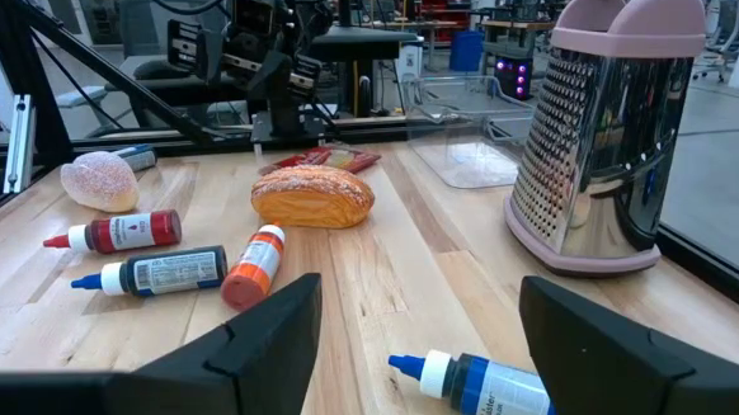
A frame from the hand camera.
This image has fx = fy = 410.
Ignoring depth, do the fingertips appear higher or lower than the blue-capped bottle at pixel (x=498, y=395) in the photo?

In the photo, the fingertips appear higher than the blue-capped bottle at pixel (x=498, y=395).

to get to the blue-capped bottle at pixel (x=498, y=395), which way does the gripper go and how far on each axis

Should be 5.4 cm right, 11.8 cm down and 8.8 cm forward.

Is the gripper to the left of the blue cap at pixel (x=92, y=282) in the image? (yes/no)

no

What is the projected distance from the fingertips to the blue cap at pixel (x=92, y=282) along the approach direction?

Approx. 20.6 cm.

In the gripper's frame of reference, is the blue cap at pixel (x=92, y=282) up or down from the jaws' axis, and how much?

For the arm to point straight at the blue cap at pixel (x=92, y=282), its up/down shift in the gripper frame is 11.1 cm down.

